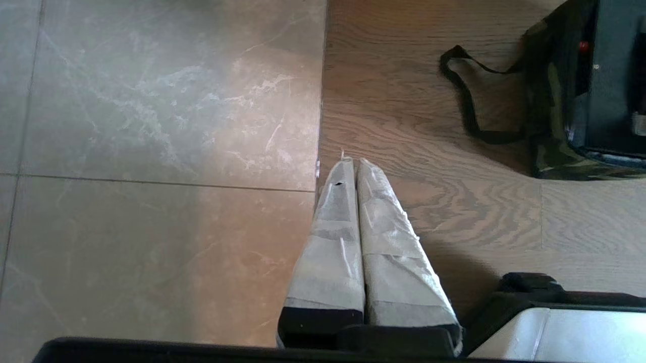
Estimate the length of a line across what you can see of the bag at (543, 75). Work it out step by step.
Actual size ≈ 28.5 cm
Edge pixels: (543, 19), (543, 178)
Size in the image = 178 - 19 = 159 px
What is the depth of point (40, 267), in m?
0.587
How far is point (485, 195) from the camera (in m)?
0.604
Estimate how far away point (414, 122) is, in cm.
61.7
